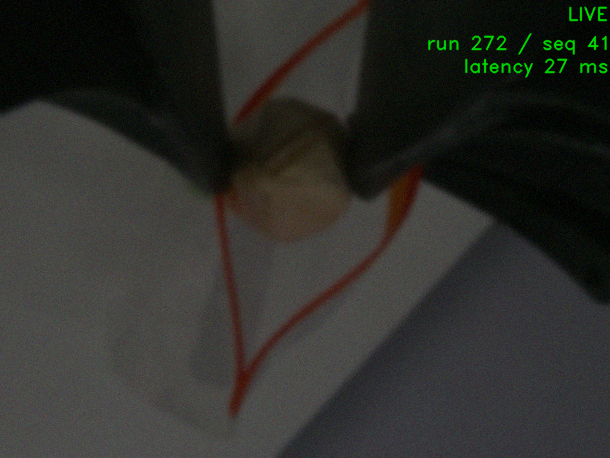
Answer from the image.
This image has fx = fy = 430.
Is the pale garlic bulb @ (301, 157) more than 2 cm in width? yep
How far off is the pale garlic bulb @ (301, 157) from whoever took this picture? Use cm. approx. 12.6 cm
